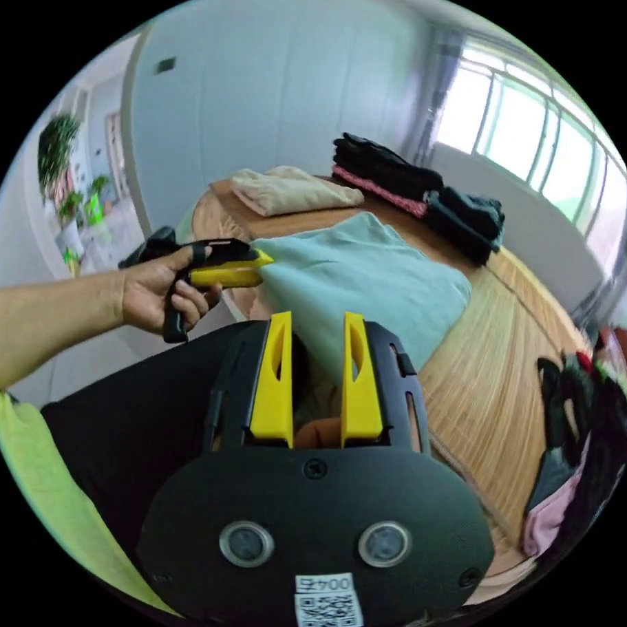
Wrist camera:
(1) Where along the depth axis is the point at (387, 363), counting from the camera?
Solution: 8.0 centimeters
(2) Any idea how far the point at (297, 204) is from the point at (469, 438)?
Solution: 55.0 centimeters
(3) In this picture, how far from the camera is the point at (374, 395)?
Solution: 6.7 centimeters
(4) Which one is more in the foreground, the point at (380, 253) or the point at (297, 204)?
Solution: the point at (380, 253)
